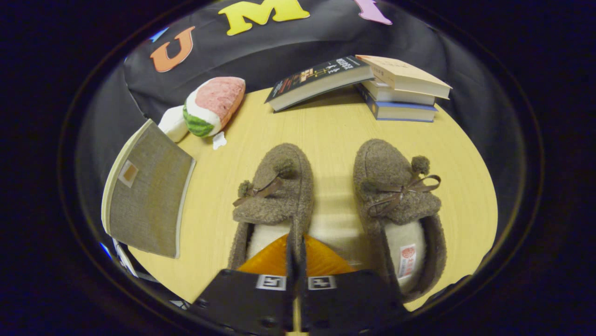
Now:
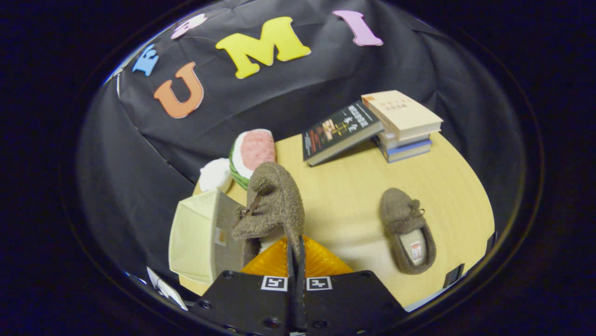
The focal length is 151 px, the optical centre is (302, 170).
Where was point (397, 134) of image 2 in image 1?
[392, 84]
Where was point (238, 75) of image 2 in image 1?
[229, 33]
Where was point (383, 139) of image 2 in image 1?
[373, 89]
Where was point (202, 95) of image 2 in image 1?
[190, 51]
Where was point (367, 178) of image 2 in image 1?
[342, 131]
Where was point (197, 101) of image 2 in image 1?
[183, 56]
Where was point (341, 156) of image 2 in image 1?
[314, 102]
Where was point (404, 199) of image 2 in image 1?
[399, 158]
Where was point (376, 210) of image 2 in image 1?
[349, 174]
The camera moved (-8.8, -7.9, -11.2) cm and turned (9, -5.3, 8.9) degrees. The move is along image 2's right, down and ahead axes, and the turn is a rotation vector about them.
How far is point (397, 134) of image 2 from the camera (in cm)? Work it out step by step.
In image 1: (392, 84)
Lens distortion: too large to triangulate
Depth by eye ~ 32.7 cm
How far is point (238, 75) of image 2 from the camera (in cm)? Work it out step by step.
In image 1: (229, 33)
Lens distortion: too large to triangulate
Depth by eye ~ 50.3 cm
